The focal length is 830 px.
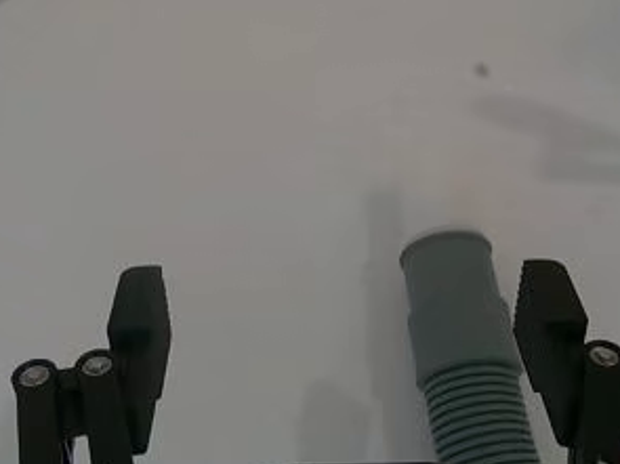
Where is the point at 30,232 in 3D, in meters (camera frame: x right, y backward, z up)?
(-0.093, -0.275, 0.000)

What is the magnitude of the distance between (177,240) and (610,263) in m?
0.134

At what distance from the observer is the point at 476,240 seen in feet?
0.750

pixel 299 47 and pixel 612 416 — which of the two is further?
pixel 299 47

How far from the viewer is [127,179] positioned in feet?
0.927

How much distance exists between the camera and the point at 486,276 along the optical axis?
0.221m

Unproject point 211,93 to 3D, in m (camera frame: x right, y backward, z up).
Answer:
(-0.036, -0.298, 0.050)

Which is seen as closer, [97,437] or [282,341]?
[97,437]

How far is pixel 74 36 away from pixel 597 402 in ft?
0.837

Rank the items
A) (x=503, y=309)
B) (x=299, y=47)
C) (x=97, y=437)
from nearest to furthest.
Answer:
(x=97, y=437) → (x=503, y=309) → (x=299, y=47)

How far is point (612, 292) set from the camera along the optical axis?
0.240m

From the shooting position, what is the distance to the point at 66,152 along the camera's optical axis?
292 mm

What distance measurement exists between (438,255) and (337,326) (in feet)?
0.130

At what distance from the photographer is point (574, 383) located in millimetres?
146

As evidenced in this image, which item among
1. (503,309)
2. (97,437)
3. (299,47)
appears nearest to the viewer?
(97,437)

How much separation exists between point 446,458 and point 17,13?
9.88 inches

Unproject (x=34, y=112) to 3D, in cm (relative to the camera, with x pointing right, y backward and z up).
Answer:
(-10.2, -30.4, 4.4)

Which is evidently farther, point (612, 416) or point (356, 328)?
point (356, 328)

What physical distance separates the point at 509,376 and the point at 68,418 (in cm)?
10.7

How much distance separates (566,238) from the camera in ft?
0.822

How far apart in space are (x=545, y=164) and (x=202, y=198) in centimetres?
11.2

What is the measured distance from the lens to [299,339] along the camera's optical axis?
0.801 ft

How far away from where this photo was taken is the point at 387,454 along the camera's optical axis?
0.225m
